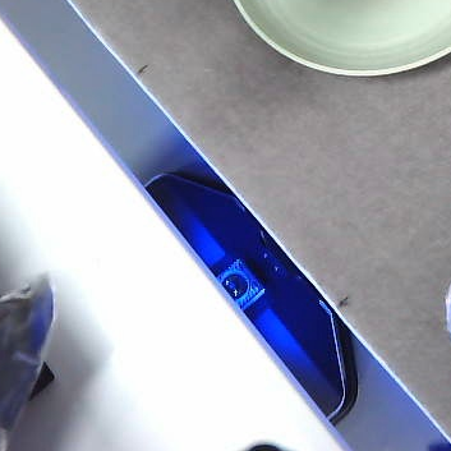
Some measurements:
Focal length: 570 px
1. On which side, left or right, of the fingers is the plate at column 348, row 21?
right
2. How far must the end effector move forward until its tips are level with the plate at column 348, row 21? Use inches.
11.7
